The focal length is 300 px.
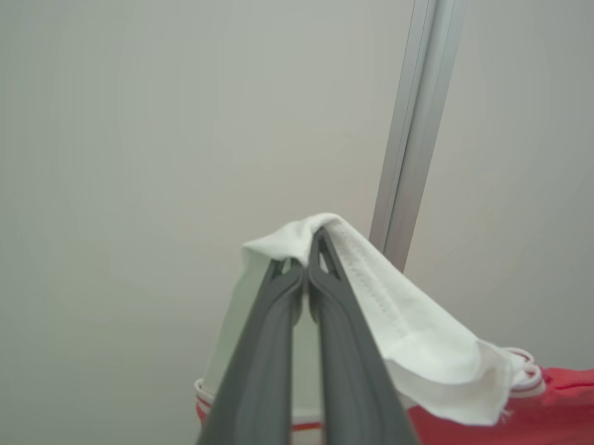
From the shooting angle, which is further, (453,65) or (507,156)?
(507,156)

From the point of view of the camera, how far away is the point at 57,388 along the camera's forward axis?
17.45 inches

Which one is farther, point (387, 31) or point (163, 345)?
point (163, 345)

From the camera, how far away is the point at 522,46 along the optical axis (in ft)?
1.237

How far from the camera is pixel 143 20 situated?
333mm

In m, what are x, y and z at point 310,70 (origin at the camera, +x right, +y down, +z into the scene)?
(0.017, -0.187, 0.365)

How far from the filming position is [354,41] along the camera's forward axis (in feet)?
1.183

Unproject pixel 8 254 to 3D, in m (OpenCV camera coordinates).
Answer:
(-0.365, 0.041, 0.386)

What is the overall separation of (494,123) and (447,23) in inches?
6.01

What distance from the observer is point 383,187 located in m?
0.414

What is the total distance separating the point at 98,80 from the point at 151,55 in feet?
0.220

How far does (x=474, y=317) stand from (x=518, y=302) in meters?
0.084

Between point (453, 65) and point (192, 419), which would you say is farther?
point (192, 419)

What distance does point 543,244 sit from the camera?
1.531 feet

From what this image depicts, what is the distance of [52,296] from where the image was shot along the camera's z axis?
0.406m

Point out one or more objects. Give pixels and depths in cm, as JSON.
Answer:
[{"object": "metal post", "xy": [417, 123], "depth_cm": 39.2}]

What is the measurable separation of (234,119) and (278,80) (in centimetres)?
7.1

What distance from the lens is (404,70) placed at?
369 millimetres
